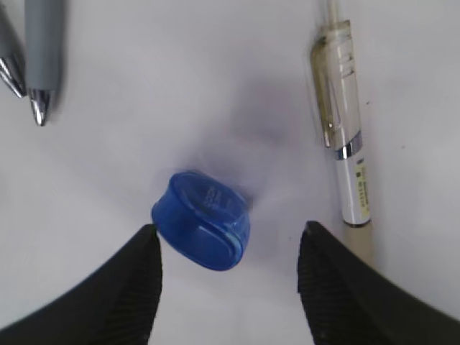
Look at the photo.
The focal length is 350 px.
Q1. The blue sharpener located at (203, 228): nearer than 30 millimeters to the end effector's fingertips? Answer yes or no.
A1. yes

